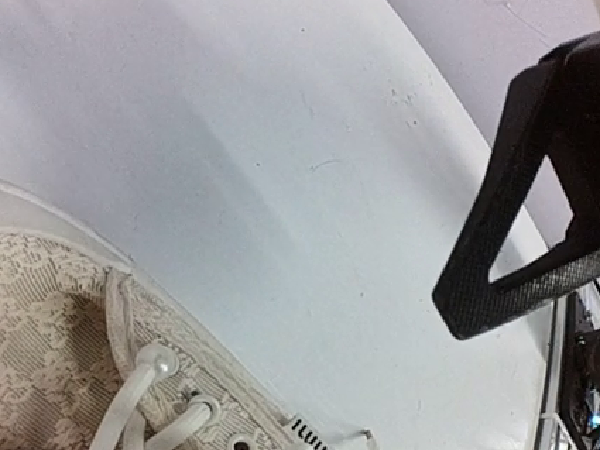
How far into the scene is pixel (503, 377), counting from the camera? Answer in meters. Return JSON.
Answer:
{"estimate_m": 0.342}
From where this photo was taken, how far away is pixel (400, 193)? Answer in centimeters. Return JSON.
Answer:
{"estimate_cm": 33.9}
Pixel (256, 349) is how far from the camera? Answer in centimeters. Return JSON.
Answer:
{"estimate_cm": 20.0}
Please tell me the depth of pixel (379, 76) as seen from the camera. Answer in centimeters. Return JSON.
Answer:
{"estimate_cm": 40.0}
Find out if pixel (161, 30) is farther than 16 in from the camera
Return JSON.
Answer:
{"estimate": false}
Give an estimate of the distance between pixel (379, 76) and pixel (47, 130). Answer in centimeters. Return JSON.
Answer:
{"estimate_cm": 29.7}
